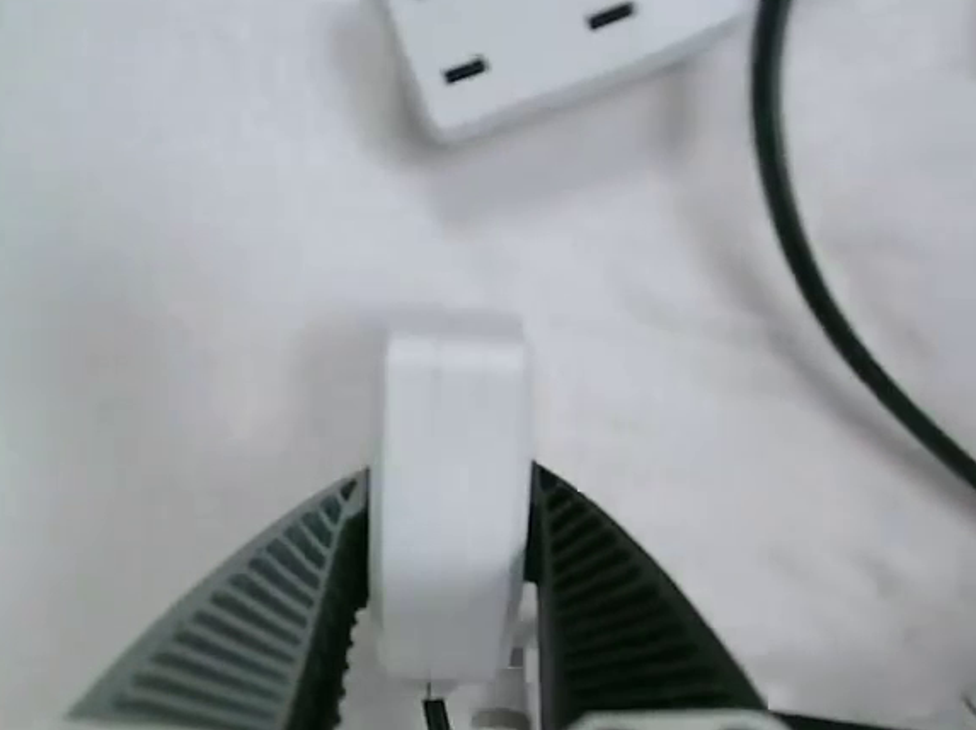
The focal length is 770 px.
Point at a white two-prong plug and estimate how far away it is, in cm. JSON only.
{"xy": [445, 492], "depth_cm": 10.8}
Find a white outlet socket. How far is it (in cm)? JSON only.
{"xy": [552, 24], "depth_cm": 10.6}
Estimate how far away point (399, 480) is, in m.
0.107
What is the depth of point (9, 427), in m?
0.141
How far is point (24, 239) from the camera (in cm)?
13.6
